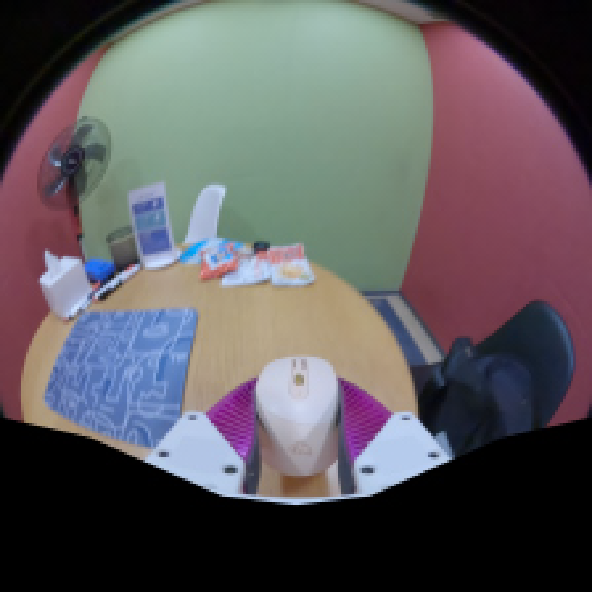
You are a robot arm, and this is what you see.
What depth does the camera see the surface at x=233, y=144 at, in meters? Somewhere near 0.99 m.
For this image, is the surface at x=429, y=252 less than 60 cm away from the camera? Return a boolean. False
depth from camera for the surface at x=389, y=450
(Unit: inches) Close to 3 in.
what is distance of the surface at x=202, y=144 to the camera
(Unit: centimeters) The depth is 95 cm.
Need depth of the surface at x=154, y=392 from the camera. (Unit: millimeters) Maybe 233 mm.
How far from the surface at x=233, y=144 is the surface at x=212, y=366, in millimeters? The distance is about 1148 mm.
